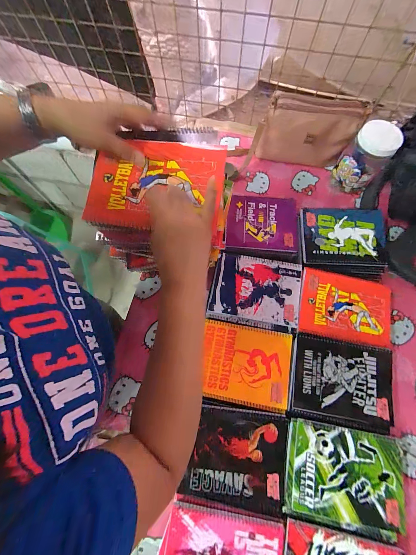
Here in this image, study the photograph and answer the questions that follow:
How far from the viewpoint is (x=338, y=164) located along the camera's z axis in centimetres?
64.6

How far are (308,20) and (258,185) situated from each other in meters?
0.353

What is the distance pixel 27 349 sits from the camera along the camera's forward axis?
0.665 ft

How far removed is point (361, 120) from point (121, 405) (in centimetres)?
88.7

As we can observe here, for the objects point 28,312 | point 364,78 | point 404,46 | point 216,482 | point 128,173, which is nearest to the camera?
point 28,312

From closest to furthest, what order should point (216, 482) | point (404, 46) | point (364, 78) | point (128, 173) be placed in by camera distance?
point (128, 173) < point (216, 482) < point (404, 46) < point (364, 78)

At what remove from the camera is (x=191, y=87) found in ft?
2.351

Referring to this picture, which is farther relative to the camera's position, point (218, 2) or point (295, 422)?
point (218, 2)

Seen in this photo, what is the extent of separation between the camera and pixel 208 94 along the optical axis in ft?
2.376

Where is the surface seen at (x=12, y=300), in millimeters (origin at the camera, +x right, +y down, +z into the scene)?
(-180, 22, 215)

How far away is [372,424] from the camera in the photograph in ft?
1.487

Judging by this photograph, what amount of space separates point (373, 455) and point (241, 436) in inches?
9.71

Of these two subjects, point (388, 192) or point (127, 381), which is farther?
point (388, 192)

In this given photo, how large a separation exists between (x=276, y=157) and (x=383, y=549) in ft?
2.930

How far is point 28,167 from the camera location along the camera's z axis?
114.2 cm

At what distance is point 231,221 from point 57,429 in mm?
523

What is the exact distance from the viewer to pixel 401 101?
62.2cm

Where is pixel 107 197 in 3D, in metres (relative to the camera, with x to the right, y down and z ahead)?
(-0.151, -0.120, 0.350)

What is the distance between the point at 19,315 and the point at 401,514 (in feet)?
2.198

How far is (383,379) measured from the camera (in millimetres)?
475

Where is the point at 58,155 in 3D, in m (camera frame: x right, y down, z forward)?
(-0.656, -0.533, 1.022)

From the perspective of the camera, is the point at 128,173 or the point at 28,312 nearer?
the point at 28,312

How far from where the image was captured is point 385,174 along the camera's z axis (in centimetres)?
64.7
